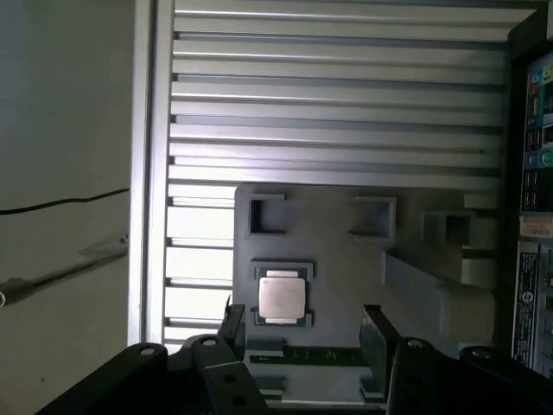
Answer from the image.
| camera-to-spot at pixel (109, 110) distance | 115.8 cm |
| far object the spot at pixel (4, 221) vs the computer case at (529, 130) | The spot at pixel (4, 221) |
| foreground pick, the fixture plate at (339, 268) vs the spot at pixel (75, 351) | The fixture plate at (339, 268) |
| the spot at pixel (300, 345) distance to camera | 32.8 cm |
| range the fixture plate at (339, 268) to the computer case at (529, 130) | 20.8 cm |
